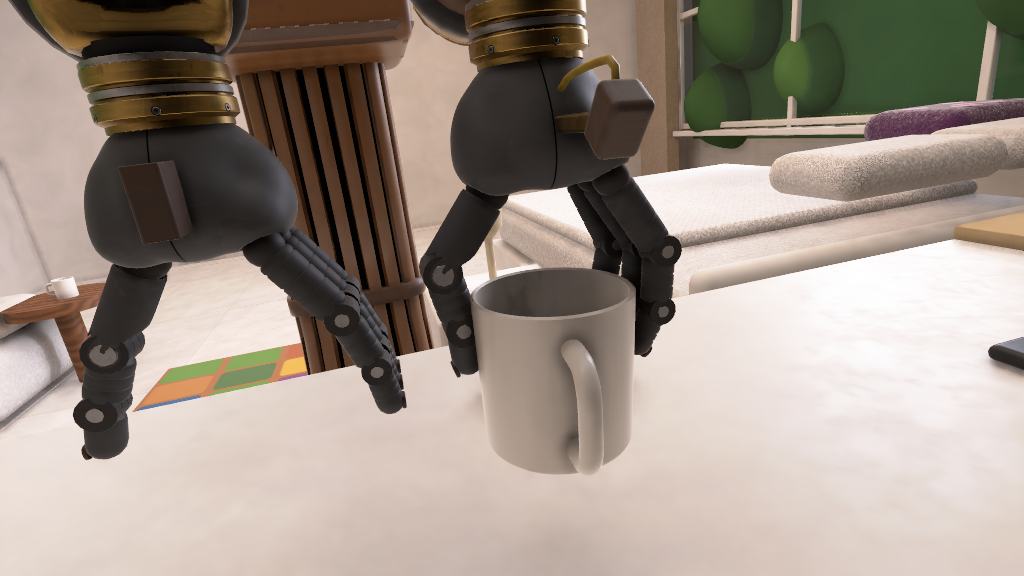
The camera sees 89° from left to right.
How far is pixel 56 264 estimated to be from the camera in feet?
16.01

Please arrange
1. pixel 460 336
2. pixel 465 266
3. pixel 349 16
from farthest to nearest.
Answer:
pixel 465 266 > pixel 349 16 > pixel 460 336

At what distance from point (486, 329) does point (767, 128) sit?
4.47 meters

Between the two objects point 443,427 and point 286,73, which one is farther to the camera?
point 286,73

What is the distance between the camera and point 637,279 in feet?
1.01

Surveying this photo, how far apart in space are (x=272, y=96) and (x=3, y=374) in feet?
7.61

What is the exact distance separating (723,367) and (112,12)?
1.720 ft

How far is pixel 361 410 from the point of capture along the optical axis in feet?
1.72

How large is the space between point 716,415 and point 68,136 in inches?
238.62

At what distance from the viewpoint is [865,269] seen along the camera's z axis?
0.75 m

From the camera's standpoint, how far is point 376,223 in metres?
0.96

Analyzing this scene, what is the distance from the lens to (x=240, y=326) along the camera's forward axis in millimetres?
3128

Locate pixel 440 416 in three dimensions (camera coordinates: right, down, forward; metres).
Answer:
(-0.068, 0.122, 0.495)

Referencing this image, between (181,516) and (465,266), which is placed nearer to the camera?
(181,516)

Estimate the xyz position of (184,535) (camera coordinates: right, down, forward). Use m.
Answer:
(-0.236, 0.179, 0.377)

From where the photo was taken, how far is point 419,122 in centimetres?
539.9

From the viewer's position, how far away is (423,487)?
1.308ft

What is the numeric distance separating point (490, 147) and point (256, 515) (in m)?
0.33

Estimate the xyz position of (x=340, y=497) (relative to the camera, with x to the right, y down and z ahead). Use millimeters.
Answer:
(-131, 160, 398)

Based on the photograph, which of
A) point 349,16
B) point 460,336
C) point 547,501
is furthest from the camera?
point 349,16

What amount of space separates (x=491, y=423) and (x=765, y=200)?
2.44m

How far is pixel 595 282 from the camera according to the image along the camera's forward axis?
318 mm
